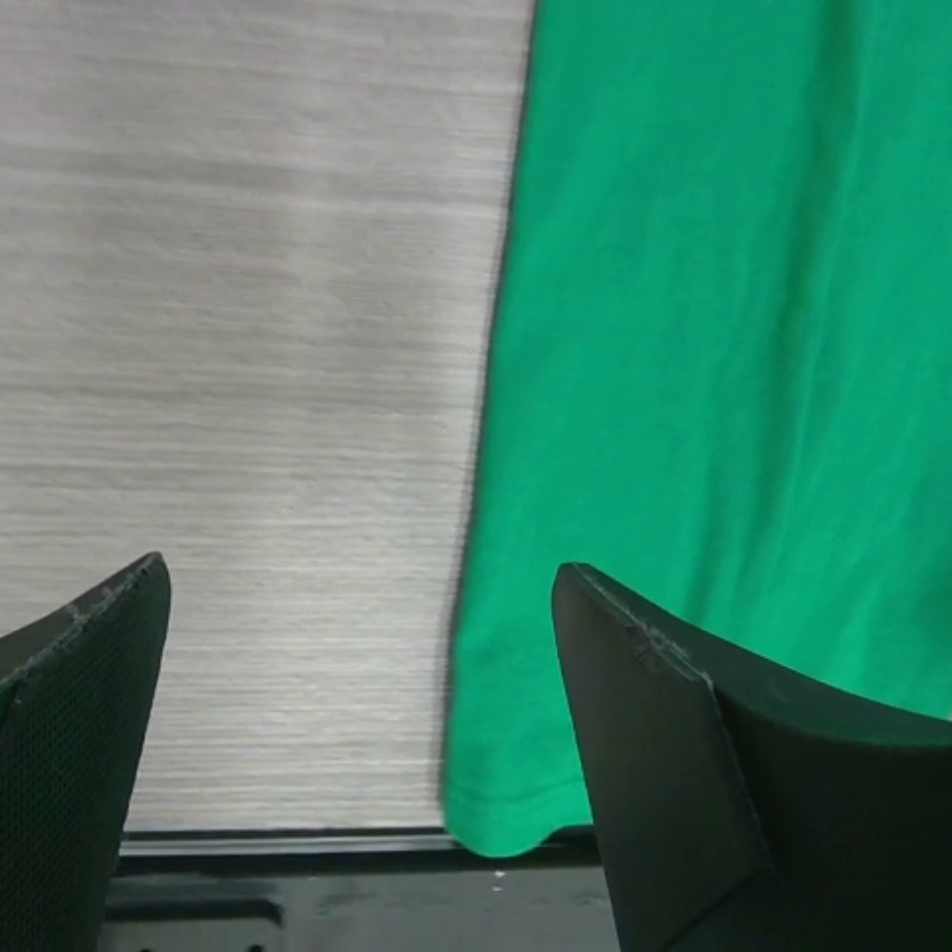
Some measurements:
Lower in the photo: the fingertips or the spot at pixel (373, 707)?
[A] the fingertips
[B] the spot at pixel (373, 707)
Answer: [B] the spot at pixel (373, 707)
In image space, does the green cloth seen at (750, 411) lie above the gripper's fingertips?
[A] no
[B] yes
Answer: [B] yes
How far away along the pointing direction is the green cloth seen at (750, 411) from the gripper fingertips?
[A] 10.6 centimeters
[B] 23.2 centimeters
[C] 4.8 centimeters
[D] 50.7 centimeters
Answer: [A] 10.6 centimeters
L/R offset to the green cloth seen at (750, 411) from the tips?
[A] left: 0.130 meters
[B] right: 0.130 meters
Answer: [B] right: 0.130 meters
